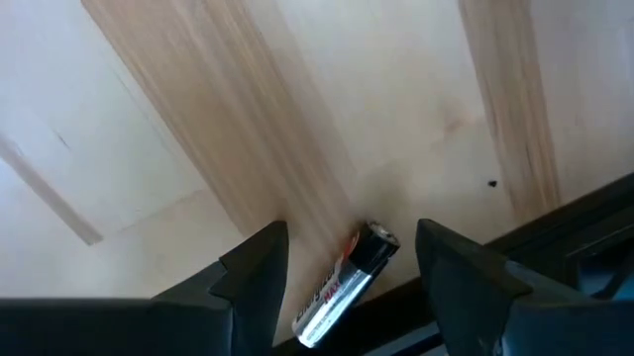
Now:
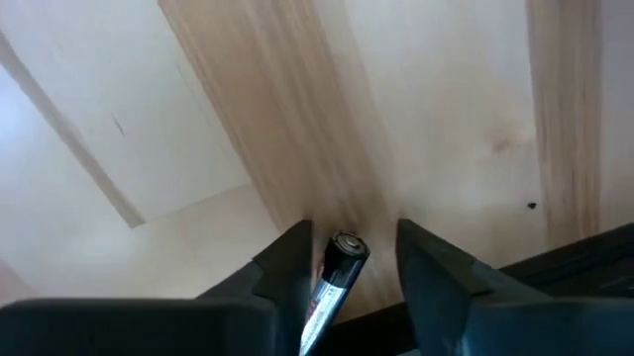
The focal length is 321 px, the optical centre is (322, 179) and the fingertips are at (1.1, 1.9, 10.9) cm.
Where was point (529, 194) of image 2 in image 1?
[487, 172]
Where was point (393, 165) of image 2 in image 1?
[348, 155]
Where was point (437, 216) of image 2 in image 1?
[402, 203]
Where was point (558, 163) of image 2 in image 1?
[511, 139]
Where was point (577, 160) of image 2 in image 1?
[528, 134]
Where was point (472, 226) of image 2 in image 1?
[438, 210]
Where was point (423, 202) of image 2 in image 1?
[385, 192]
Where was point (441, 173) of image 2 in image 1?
[397, 159]
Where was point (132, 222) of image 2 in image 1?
[89, 238]
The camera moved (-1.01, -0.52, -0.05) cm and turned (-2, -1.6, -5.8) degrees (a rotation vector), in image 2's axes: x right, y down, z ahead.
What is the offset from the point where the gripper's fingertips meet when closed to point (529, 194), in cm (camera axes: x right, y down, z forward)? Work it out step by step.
Match in image 1: (487, 172)
Lens distortion: small
Without the rotation = (487, 172) rotated by (2, 1.6, 5.8) degrees = (499, 178)
Shift in x = 499 − 529 = -30 px
Pixels from centre = 499 − 322 = 177 px
Depth = (focal length × move right − pixels from centre × move ahead) / shift = (321 × (-1.01) − 177 × (-0.05)) / (-30) = (-324.21 − (-8.85)) / (-30) = -315.36 / (-30) = 10.5 cm
Right of the camera = (x − centre x) × depth / focal length = (529 − 322) × 10.5 / 321 = 6.8 cm
Down from the camera = (y − centre y) × depth / focal length = (194 − 179) × 10.5 / 321 = 0.5 cm
Offset = (right, down, depth) − fingertips = (6.8, 0.5, 10.5) − (1.1, 1.9, 10.9) = (5.7, -1.4, -0.4) cm
Between the fingers? no
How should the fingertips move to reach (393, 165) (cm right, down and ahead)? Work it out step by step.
Match in image 1: (348, 155)
Lens distortion: small
Without the rotation = (348, 155) rotated by (2, 1.6, 5.8) degrees = (360, 147)
Shift in x = 360 − 393 = -33 px
Pixels from centre = 360 − 322 = 38 px
Depth = (focal length × move right − pixels from centre × move ahead) / shift = (321 × (-1.01) − 38 × (-0.05)) / (-33) = (-324.21 − (-1.9)) / (-33) = -322.31 / (-33) = 9.8 cm
Right of the camera = (x − centre x) × depth / focal length = (393 − 322) × 9.8 / 321 = 2.2 cm
Down from the camera = (y − centre y) × depth / focal length = (165 − 179) × 9.8 / 321 = -0.4 cm
Offset = (right, down, depth) − fingertips = (2.2, -0.4, 9.8) − (1.1, 1.9, 10.9) = (1.1, -2.3, -1.1) cm
Between the fingers? no
